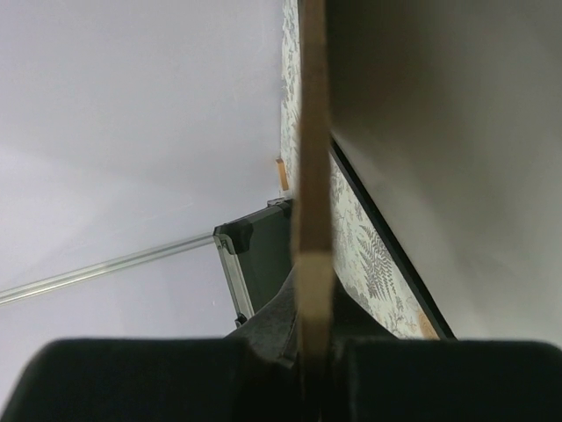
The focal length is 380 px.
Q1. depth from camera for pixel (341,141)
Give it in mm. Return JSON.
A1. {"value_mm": 448}

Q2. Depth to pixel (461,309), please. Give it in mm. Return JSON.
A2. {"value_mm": 273}

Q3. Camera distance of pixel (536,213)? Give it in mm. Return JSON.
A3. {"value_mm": 179}

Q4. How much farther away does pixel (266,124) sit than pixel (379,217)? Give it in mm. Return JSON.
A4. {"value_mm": 408}

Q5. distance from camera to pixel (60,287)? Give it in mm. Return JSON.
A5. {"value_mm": 1121}

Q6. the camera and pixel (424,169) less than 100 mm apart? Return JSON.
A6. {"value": false}

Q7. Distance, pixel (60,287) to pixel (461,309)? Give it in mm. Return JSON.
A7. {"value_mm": 1143}

